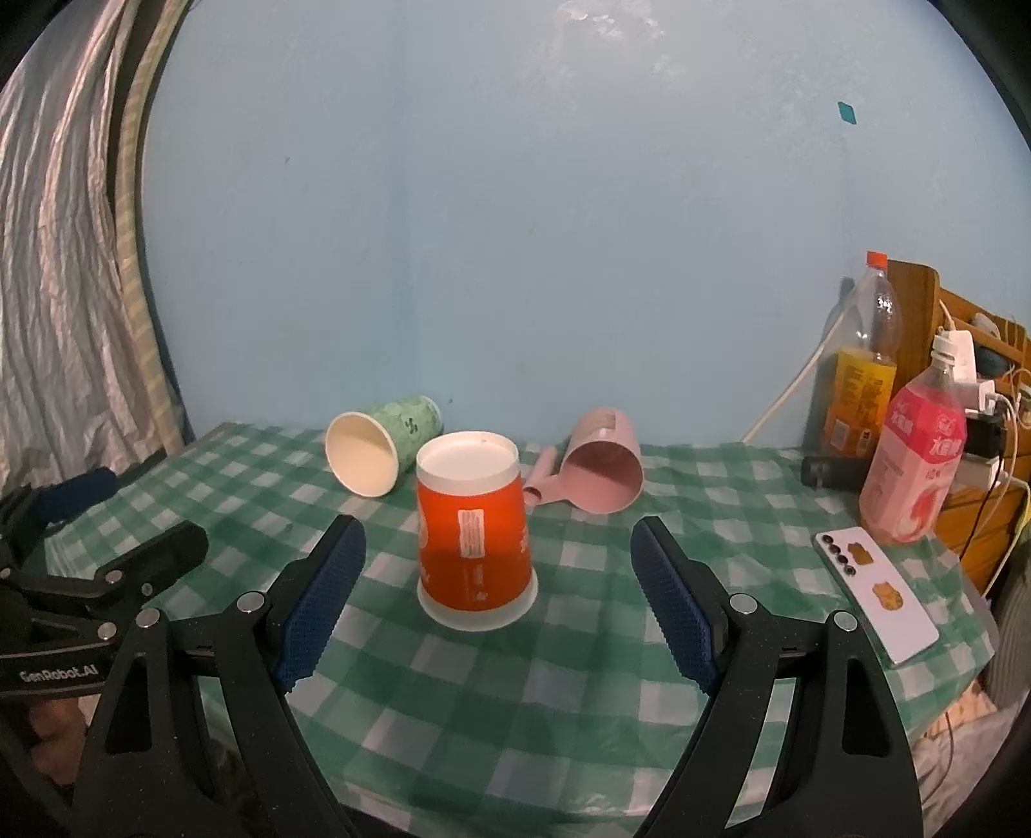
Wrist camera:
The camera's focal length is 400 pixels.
Question: Depth reading at the orange paper cup at pixel (474, 535)? (Unit: inches) Digits only.
Answer: 8.2

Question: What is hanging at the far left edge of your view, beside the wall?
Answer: A silvery, wrinkled curtain

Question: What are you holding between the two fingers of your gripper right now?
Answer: Nothing; the gripper is open

Question: Looking at the picture, what's the actual width of the orange paper cup at pixel (474, 535)? (Unit: inches) Digits only.
Answer: 2.5

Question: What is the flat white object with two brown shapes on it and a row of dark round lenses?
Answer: It looks like a smartphone lying face down.

